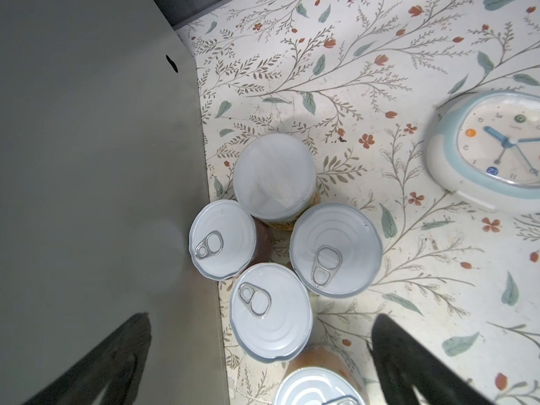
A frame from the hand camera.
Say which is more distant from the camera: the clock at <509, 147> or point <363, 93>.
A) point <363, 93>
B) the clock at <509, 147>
A
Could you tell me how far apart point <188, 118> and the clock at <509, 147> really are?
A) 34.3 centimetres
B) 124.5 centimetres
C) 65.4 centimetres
A
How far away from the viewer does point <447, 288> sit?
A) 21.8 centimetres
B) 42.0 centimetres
A
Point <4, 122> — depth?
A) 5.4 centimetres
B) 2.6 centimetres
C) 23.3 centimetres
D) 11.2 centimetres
D
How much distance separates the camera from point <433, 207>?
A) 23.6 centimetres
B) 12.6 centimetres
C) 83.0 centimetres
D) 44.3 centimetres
A
